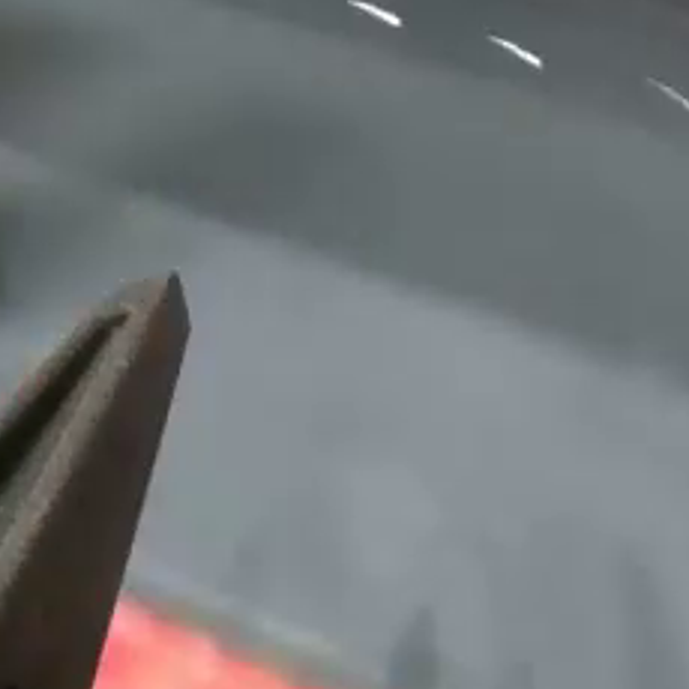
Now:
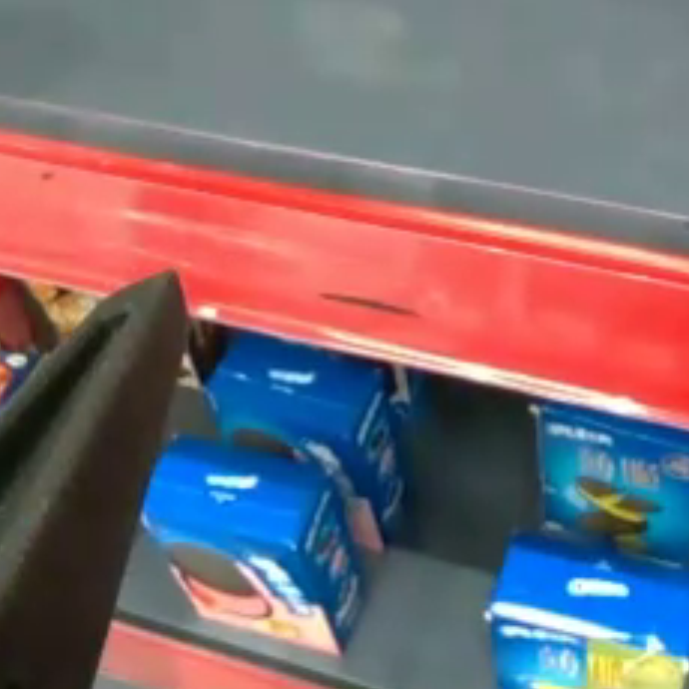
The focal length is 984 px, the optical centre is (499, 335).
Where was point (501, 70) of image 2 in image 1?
[508, 584]
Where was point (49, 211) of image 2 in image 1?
hidden
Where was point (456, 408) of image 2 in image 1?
hidden
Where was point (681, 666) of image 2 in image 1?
out of view
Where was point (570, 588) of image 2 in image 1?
out of view
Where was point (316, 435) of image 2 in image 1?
out of view
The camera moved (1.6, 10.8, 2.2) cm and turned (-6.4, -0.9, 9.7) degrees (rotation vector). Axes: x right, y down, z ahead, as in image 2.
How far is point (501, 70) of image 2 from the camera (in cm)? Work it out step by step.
In image 1: (508, 584)
Lens distortion: small
With the camera's turn undone = (508, 584) rotated by (6.4, 0.9, -9.7) degrees = (555, 464)
Parallax in y = 464 − 70 = 394 px
Pixels from centre = 464 − 335 = 129 px
Depth = (focal length × move down − pixels from centre × move ahead) / parallax = (984 × 10.8 − 129 × 2.2) / 394 = (10627.2 − 283.8) / 394 = 10343.4 / 394 = 26.3 cm
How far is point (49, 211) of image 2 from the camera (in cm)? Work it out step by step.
In image 1: hidden, so can't triangulate
Depth ≈ 26.5 cm
